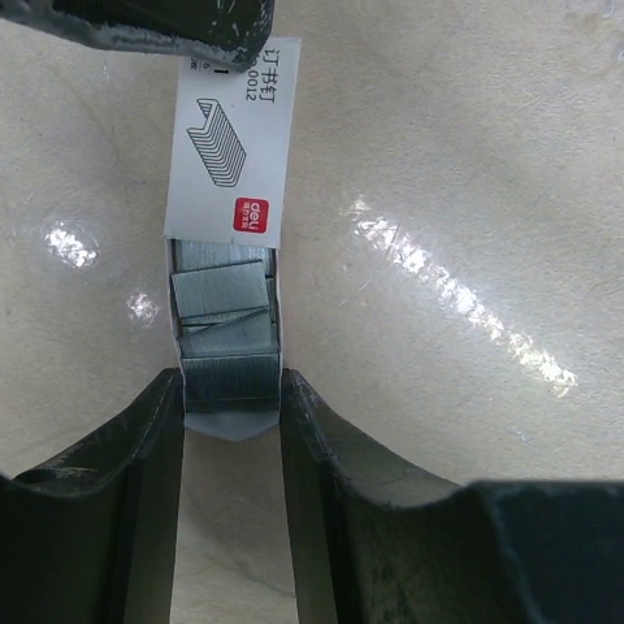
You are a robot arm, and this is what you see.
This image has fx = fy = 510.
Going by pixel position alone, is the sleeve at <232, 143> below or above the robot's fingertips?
above
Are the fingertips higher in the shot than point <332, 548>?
yes
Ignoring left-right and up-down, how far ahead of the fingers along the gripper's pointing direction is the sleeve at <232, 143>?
3.4 cm
